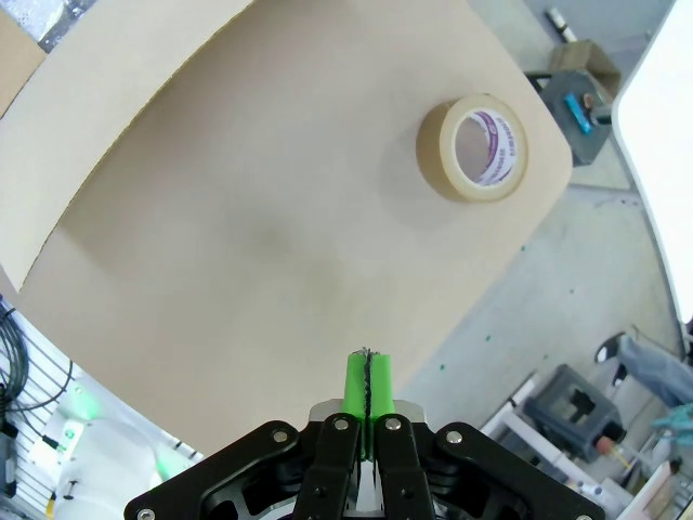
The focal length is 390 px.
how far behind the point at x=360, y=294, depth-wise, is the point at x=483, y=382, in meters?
1.28
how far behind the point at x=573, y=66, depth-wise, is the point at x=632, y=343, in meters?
0.66
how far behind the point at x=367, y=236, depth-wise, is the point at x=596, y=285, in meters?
1.41
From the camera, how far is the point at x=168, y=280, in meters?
0.36
